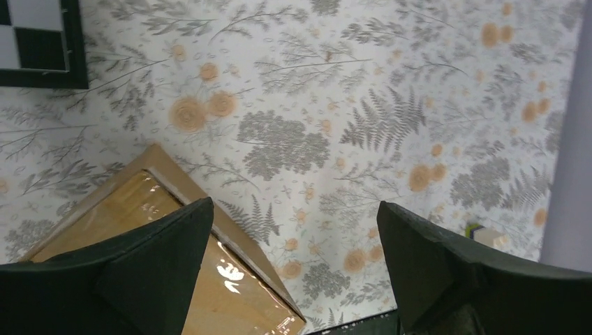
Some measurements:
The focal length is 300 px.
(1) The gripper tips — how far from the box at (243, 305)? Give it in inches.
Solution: About 5.3 inches.
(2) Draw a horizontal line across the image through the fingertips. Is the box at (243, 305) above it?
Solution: No.
